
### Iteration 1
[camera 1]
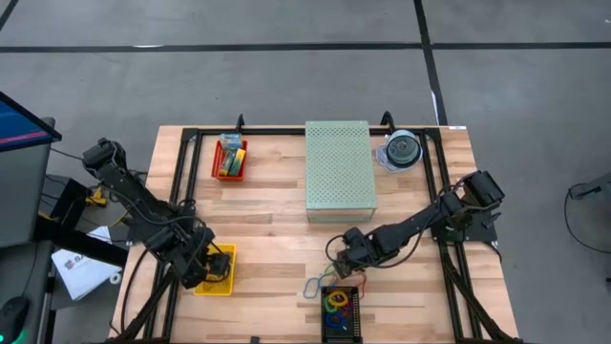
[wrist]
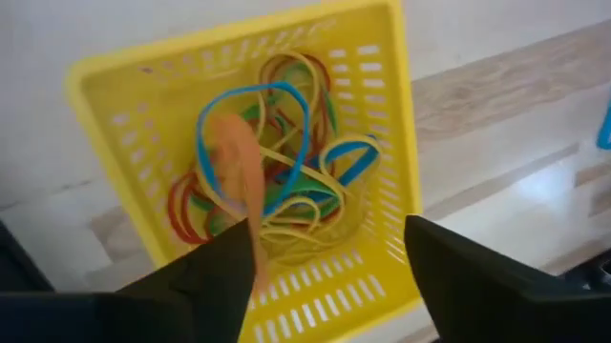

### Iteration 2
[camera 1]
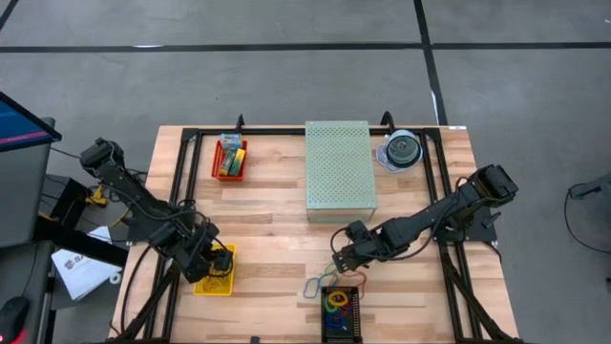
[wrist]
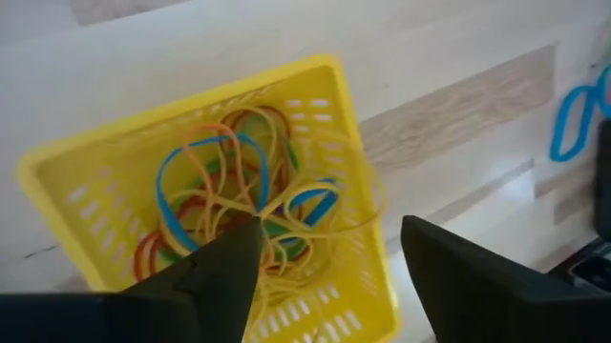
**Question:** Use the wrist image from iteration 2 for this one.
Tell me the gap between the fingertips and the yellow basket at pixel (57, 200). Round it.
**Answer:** 9 centimeters

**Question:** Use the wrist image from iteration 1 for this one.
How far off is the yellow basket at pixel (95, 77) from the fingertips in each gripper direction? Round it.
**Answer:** 7 centimeters left, then 5 centimeters up, then 0 centimeters back

